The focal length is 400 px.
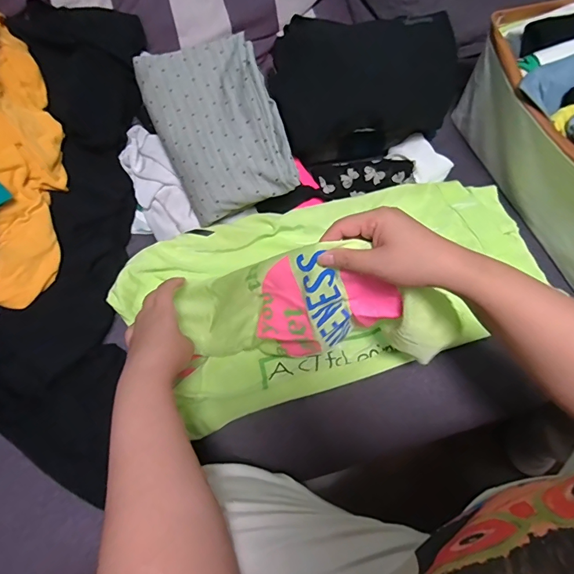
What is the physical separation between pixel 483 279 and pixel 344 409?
0.262m

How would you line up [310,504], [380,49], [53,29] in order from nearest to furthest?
[310,504] → [53,29] → [380,49]

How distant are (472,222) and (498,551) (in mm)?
525

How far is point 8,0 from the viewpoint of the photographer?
1.906ft

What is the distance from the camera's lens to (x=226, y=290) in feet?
1.737

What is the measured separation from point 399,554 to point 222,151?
52.8 cm

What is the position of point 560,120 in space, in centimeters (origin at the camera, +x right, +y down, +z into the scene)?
(40.6, -24.7, 59.1)

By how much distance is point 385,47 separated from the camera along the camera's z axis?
25.36 inches

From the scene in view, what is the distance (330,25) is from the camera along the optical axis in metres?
0.634

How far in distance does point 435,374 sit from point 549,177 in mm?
343

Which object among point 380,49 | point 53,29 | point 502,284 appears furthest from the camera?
point 380,49

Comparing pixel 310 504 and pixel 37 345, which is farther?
pixel 37 345

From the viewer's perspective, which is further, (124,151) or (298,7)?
(298,7)

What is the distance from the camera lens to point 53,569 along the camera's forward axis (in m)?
0.445

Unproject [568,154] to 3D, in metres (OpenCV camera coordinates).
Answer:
(0.391, -0.184, 0.553)

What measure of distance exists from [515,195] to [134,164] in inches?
25.38

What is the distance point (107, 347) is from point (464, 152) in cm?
73.6

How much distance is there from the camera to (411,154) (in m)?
0.706

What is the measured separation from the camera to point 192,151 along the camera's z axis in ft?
1.868

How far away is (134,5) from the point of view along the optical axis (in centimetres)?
61.7

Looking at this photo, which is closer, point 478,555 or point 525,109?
point 478,555

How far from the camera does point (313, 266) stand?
1.375 feet

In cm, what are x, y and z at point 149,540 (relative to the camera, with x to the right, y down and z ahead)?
(-9.7, 17.9, 28.1)
